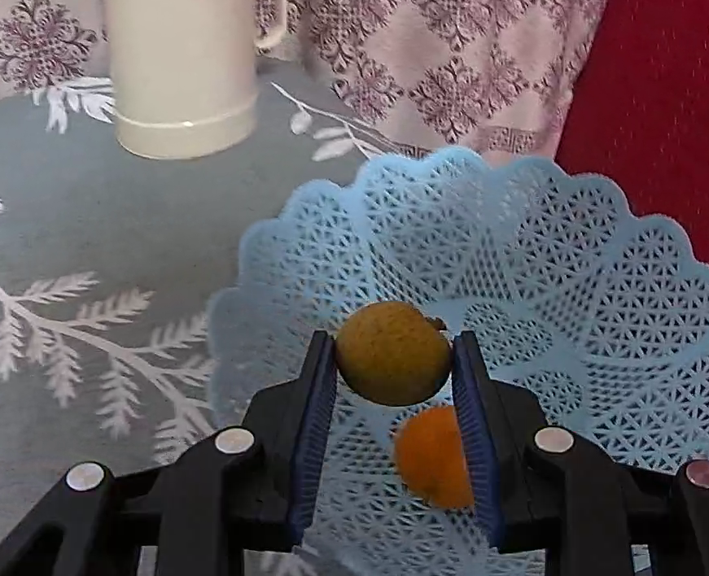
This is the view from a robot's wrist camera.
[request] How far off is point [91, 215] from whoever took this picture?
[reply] approximately 298 mm
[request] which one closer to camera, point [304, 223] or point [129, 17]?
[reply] point [304, 223]
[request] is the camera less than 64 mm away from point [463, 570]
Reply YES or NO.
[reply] NO
